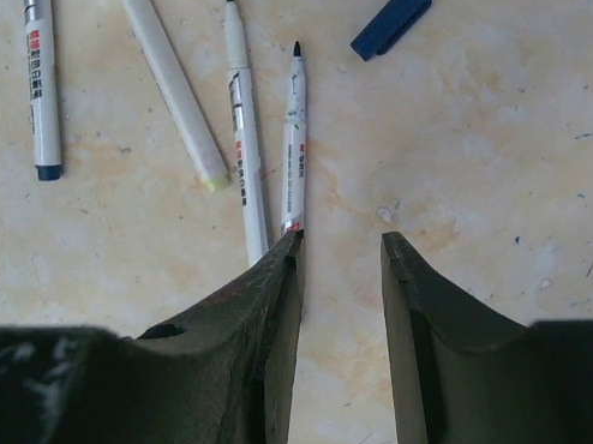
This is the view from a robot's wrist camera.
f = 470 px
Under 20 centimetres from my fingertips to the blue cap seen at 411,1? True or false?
True

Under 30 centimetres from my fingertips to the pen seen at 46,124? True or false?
True

